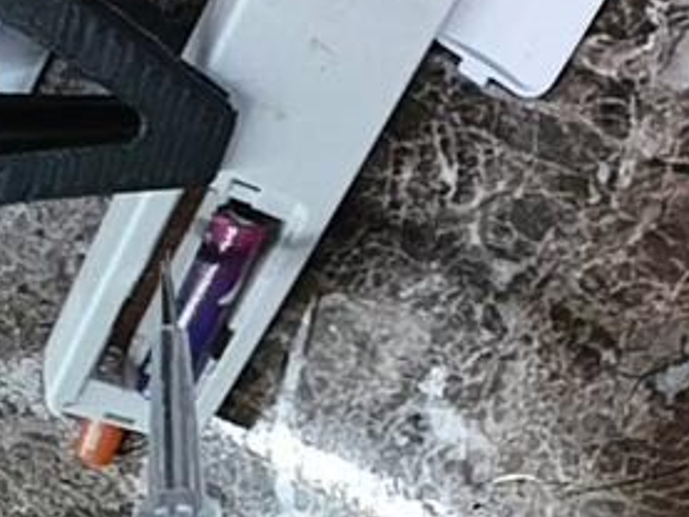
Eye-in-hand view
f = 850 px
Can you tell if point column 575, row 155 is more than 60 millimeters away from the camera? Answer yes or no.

yes

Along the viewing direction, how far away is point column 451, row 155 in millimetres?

159 millimeters

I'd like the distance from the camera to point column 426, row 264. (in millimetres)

162 millimeters

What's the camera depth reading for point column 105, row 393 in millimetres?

168 millimeters

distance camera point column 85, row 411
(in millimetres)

170 millimeters

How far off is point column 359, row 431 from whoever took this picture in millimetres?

168 millimeters

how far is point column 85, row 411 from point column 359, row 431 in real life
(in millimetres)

57 millimeters

